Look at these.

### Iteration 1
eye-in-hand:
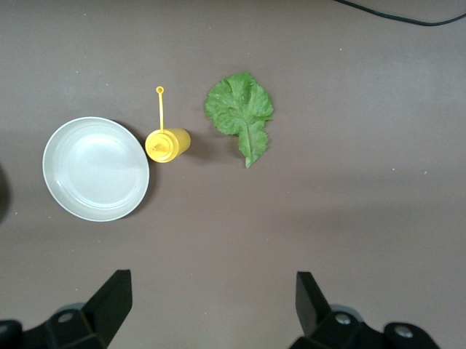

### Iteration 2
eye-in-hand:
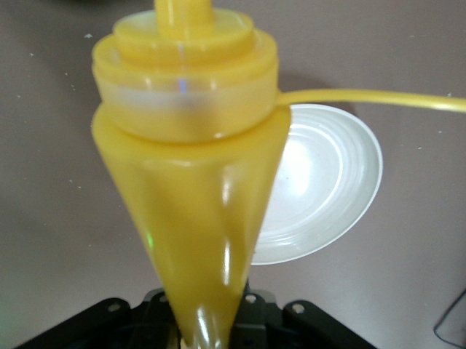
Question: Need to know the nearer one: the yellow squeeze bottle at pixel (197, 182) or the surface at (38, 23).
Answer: the yellow squeeze bottle at pixel (197, 182)

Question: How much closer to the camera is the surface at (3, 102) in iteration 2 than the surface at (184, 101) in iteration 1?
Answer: 31.6 centimeters

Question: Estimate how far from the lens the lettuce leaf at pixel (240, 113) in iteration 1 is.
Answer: 51.2 centimeters

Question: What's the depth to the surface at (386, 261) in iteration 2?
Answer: 42.6 centimeters

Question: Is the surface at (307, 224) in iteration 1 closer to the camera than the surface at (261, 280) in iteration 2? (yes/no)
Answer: no

